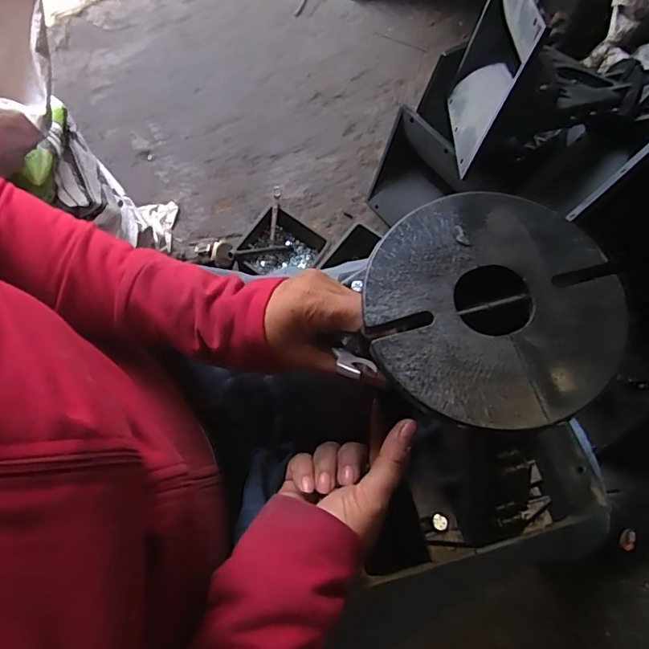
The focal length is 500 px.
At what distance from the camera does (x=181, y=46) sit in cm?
114.9

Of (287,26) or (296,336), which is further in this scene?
(287,26)

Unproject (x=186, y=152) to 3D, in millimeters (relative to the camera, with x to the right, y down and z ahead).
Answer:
(-289, -362, 1041)

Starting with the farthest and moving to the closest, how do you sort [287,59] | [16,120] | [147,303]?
1. [287,59]
2. [16,120]
3. [147,303]

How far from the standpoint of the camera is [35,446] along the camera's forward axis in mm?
202

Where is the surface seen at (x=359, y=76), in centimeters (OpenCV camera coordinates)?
(8.1, -57.1, 114.4)

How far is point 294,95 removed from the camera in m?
1.114

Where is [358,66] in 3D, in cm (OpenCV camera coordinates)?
(8.0, -60.4, 116.1)

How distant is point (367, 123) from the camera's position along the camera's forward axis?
110.8cm

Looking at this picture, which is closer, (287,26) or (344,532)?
(344,532)

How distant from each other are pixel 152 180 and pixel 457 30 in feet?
2.816

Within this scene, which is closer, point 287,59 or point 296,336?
point 296,336

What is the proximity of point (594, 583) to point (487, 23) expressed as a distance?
894 mm

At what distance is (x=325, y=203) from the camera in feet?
3.393

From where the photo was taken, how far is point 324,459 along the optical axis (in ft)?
1.179

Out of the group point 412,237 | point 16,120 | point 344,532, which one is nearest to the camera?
point 412,237

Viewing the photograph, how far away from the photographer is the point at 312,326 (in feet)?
1.028

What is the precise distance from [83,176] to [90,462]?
523 mm

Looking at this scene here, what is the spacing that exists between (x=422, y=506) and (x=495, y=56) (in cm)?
77.5

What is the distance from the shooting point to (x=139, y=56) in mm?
1132

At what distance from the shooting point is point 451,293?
0.230 meters

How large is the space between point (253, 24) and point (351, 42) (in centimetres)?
24.1
